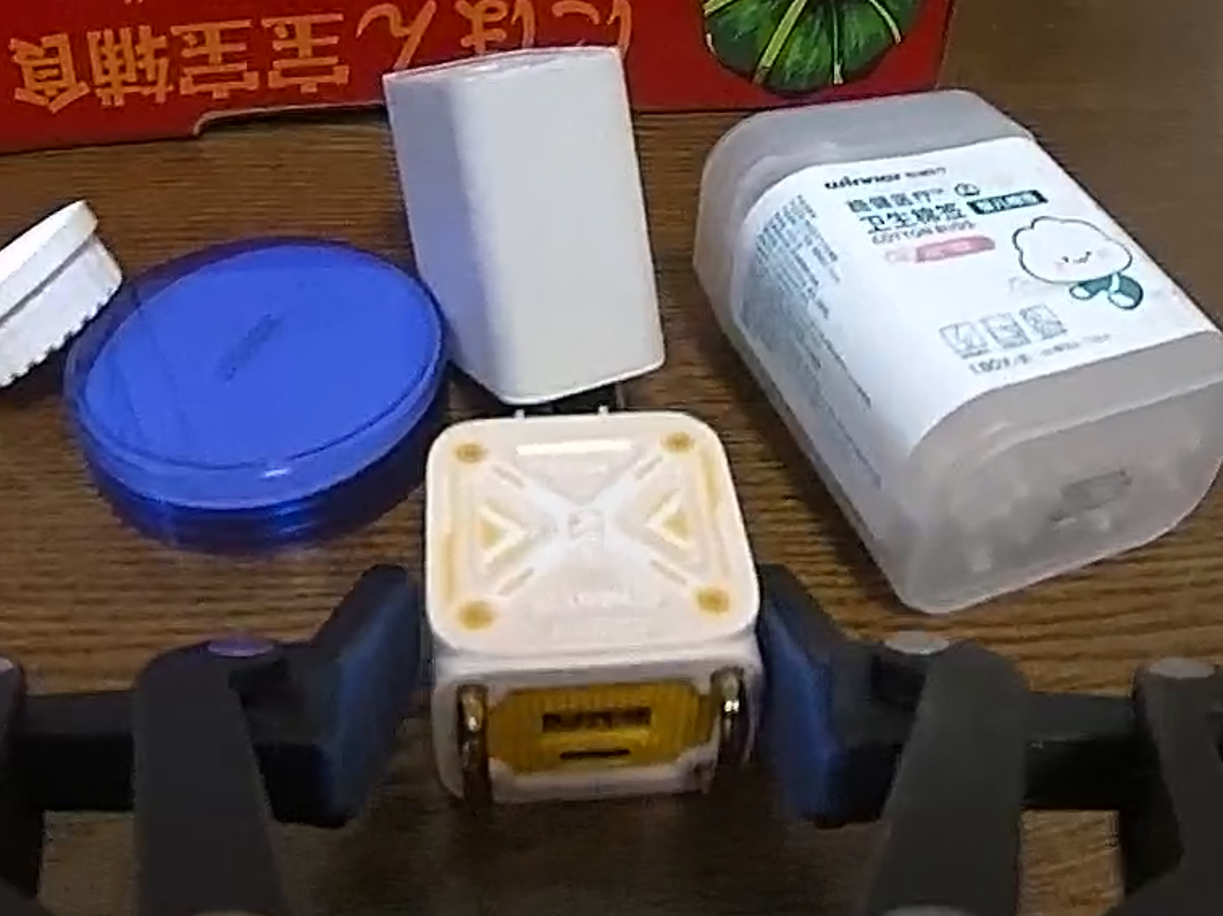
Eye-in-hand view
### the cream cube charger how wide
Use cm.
I'd put it at 3.8 centimetres.

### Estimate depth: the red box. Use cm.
It's 27.0 centimetres away.

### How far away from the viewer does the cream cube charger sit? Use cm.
Looks like 13.2 centimetres.

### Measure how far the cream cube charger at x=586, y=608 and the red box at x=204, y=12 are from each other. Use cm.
Straight line: 19.3 centimetres.

